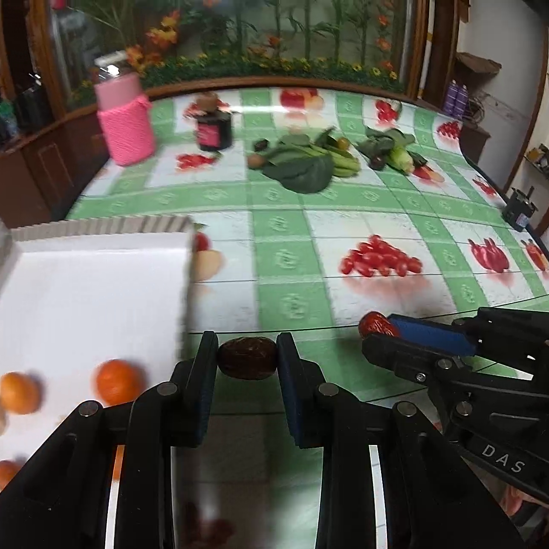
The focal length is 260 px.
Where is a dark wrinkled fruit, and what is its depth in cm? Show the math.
Pixel: (249, 358)
Edge pixels: (247, 336), (247, 379)
Size in pixels = 379 - 336 = 43 px
Actual size ≈ 2.0 cm
Depth = focal length × actual size / size in pixels = 260 × 2.0 / 43 = 12.1 cm
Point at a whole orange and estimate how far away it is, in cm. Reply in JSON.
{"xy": [119, 383], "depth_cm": 13.5}
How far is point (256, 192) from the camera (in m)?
0.29
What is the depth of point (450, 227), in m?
0.26
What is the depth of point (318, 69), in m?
0.91
